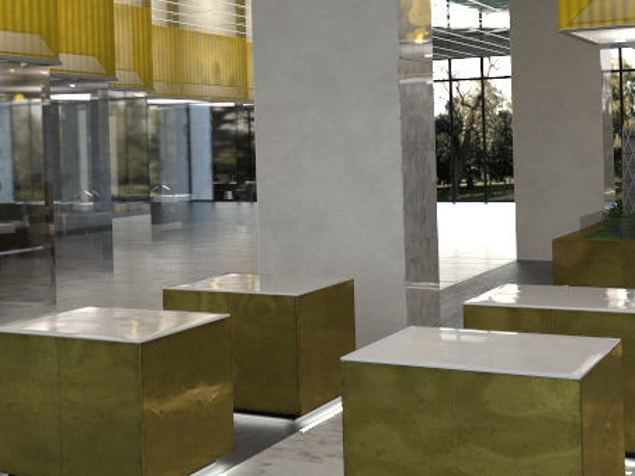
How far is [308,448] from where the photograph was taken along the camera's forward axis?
1034 cm

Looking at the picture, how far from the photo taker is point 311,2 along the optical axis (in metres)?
14.0

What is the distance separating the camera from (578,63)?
26.9 metres

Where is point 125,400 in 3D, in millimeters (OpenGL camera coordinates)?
(-1264, -1121, -8307)

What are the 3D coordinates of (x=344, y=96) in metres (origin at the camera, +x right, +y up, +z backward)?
(0.29, 1.56, -14.00)

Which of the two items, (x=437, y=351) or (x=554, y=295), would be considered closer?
(x=437, y=351)

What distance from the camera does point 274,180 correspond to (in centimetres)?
1432

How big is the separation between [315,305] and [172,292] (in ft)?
4.15

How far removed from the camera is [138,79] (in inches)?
1118

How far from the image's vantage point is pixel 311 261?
562 inches

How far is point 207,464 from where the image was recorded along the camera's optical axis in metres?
9.27

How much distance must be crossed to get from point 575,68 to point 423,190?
43.1ft

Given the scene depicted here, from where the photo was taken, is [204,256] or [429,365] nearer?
[429,365]

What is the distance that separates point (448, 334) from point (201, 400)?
1.78m

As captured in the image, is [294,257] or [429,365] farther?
[294,257]

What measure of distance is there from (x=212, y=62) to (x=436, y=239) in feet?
72.9

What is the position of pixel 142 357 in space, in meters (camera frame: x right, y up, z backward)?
(-1.14, -0.82, -8.27)

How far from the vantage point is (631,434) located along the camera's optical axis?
406 inches

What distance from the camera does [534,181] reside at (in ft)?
89.6

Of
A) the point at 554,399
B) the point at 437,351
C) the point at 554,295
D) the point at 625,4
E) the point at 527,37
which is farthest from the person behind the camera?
the point at 527,37

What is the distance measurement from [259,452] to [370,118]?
497cm

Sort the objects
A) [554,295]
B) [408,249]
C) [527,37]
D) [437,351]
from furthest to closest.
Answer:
[527,37] → [408,249] → [554,295] → [437,351]

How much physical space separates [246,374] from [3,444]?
10.0ft
